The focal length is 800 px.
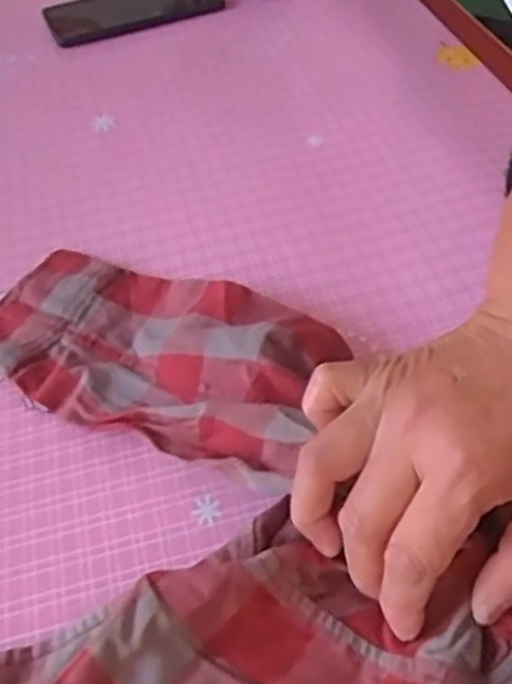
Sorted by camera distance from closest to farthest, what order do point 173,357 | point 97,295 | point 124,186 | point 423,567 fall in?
1. point 423,567
2. point 173,357
3. point 97,295
4. point 124,186

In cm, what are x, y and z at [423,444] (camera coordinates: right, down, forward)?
(6.1, 3.7, 29.2)

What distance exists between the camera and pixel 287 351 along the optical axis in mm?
392

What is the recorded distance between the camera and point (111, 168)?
0.59m

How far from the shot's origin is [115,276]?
1.604 feet

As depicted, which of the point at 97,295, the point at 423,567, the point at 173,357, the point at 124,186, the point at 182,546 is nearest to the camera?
the point at 423,567

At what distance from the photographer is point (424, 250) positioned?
0.49m

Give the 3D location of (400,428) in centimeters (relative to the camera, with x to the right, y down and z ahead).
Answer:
(5.4, 3.2, 29.9)

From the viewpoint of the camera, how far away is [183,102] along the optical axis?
0.65m

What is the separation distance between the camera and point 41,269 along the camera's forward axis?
1.635ft

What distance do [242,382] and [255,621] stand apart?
0.11 metres

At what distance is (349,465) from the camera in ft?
1.02

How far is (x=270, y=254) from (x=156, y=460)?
162mm

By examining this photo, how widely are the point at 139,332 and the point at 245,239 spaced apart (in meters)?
0.10

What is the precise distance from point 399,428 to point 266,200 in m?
0.28

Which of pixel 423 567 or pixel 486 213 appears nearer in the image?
pixel 423 567

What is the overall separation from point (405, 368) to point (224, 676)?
13.3 centimetres

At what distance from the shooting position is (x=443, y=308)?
0.46 metres

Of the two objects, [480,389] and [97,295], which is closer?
[480,389]

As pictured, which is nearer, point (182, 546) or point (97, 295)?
point (182, 546)

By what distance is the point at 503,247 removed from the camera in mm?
336

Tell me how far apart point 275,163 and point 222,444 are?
0.27 m

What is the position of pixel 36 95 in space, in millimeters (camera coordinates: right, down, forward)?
(-185, -209, 667)
